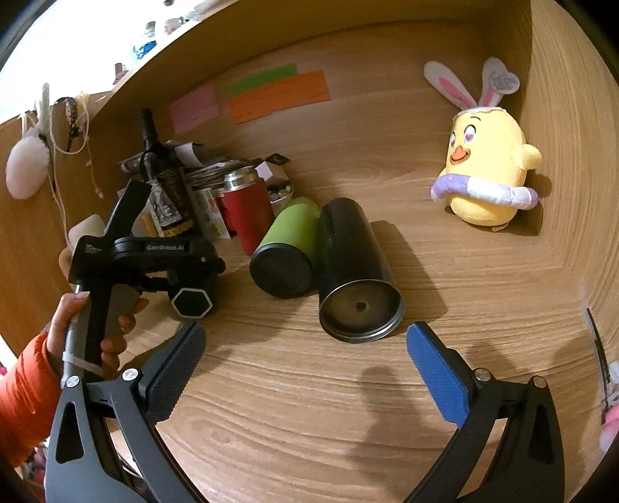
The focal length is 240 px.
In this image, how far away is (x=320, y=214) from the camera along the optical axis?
0.30m

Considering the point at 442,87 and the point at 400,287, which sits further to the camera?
the point at 442,87

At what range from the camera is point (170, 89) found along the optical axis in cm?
35.5

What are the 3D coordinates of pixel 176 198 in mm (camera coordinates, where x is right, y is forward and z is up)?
(-225, 369, 103)

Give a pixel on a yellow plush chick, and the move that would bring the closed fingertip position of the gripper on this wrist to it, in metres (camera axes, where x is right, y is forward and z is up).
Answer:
(487,170), offset (0.222, 0.085, 0.142)

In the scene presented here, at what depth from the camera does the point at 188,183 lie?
39.9cm

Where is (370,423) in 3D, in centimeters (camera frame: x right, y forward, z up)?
(4.2, 12.1, -10.5)

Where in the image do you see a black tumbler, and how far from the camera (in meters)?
(354, 271), 0.163 meters

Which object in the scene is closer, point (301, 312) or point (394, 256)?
point (301, 312)

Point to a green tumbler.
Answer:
(291,247)

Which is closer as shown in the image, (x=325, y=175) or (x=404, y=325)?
(x=404, y=325)

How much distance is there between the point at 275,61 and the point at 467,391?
0.52 metres

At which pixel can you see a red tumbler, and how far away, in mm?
(247, 209), 312 mm

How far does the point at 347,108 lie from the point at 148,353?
0.48 metres

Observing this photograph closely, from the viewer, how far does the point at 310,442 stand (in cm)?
11.7

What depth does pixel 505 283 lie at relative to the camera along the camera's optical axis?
0.18 m

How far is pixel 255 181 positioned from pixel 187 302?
0.586 feet

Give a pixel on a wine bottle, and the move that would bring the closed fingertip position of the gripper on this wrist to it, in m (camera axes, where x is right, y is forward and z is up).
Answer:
[162,182], offset (-0.244, 0.213, 0.164)

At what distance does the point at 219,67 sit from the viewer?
0.34m

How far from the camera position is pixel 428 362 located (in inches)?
3.33

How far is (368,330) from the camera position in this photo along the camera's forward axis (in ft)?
0.60

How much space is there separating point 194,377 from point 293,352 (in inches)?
3.69
